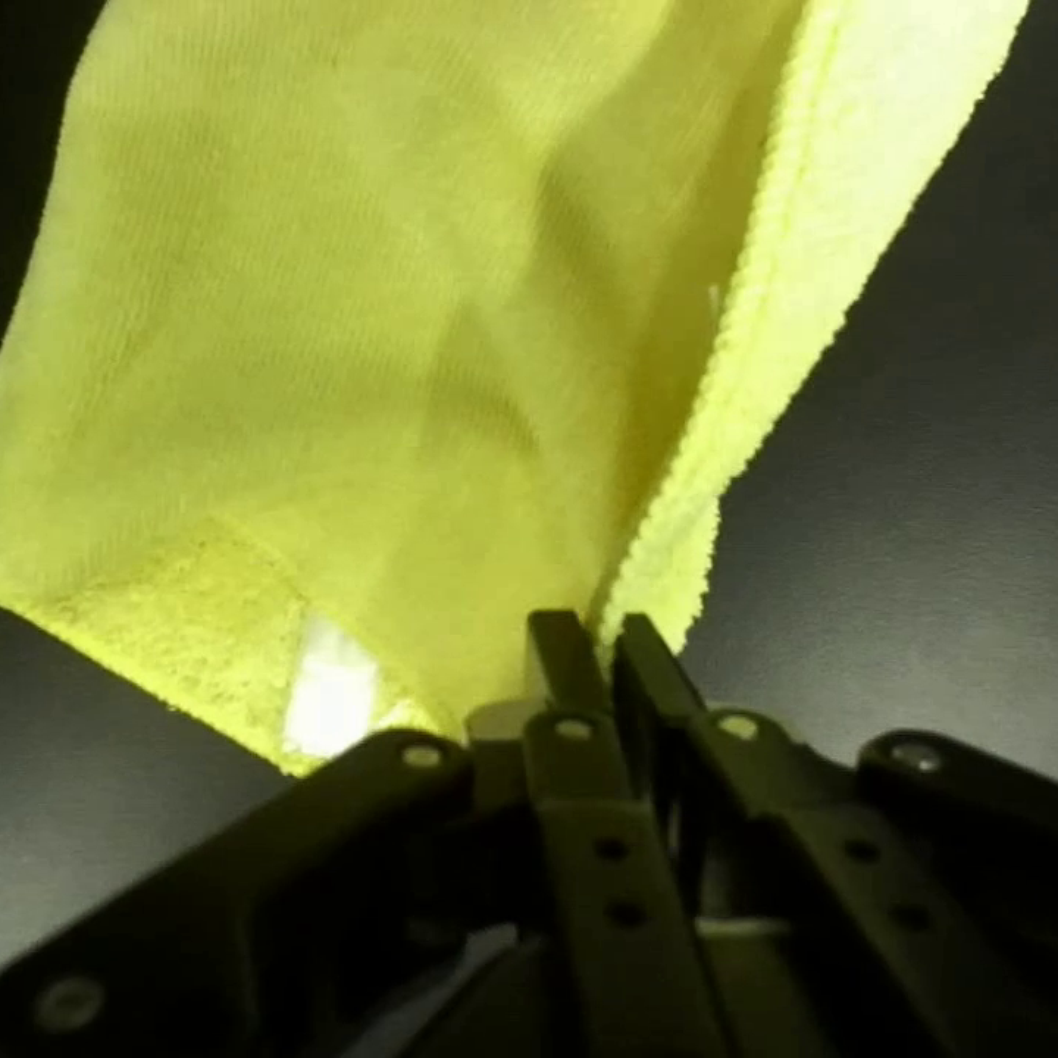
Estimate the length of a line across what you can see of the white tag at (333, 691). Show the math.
Real span ≈ 1.9 cm
Opposite edges: (293, 682), (376, 702)
Apparent span = √((376 - 293)² + (702 - 682)²) = 85 px
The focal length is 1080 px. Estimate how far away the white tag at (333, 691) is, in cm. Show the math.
Distance = focal length × real span / apparent span = 1080 × 1.9 / 85 = 24.1 cm
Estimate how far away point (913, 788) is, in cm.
11.6
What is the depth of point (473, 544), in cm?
21.3
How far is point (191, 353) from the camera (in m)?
0.217
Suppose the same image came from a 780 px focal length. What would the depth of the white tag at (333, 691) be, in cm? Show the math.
Distance = focal length × real span / apparent span = 780 × 1.9 / 85 = 17.4 cm
